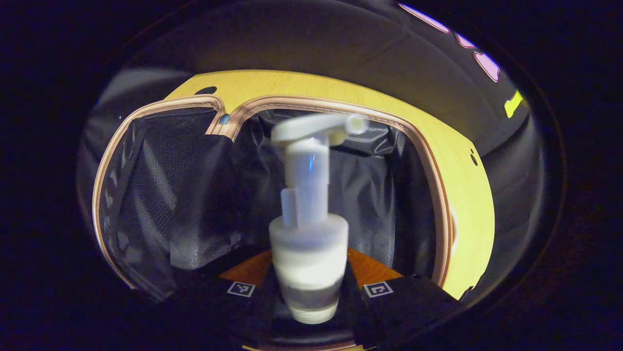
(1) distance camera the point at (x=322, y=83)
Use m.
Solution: About 0.294m
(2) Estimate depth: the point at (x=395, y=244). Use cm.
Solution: About 15.7cm
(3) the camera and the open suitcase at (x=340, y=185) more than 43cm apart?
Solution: Nope
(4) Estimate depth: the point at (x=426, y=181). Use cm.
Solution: About 13.9cm
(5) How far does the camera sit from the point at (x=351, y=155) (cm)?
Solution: About 19.9cm
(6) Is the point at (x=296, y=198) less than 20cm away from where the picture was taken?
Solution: Yep
